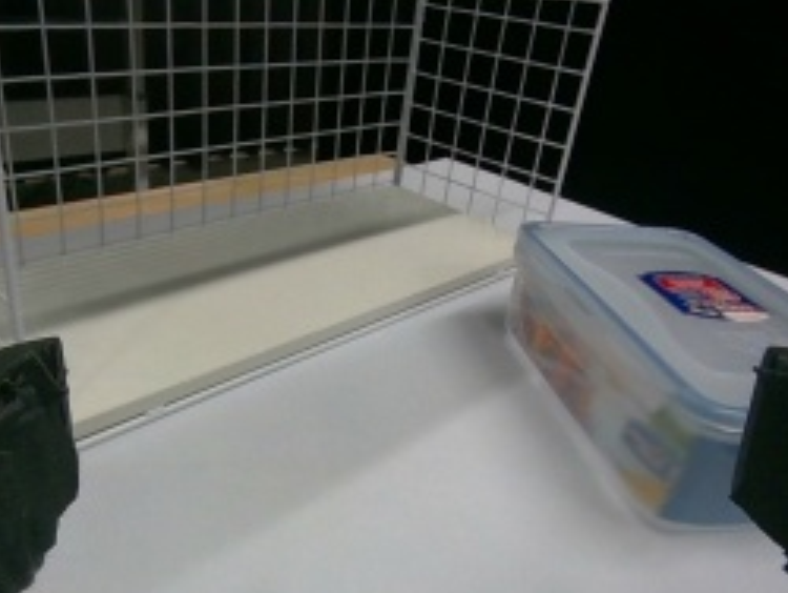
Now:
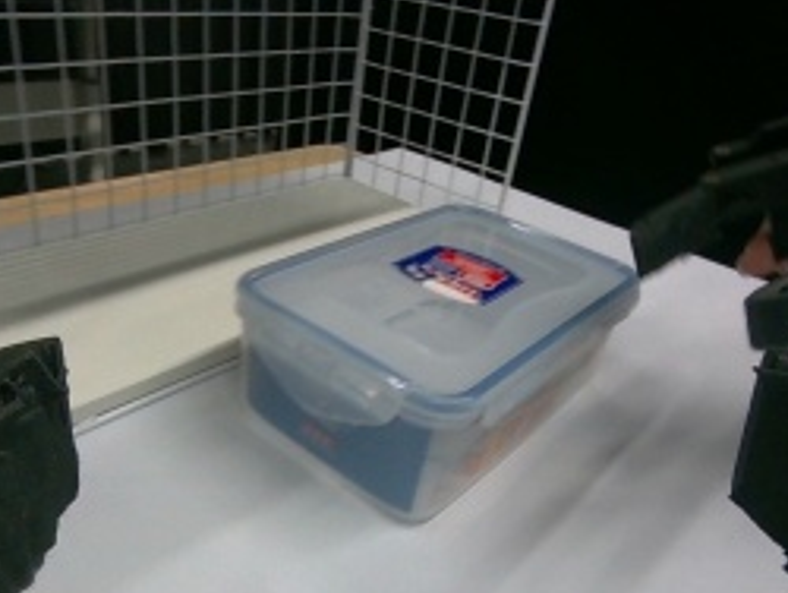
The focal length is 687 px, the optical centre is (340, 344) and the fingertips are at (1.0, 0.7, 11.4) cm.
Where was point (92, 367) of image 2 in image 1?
[156, 360]
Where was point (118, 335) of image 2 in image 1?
[180, 330]
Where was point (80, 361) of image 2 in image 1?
[144, 354]
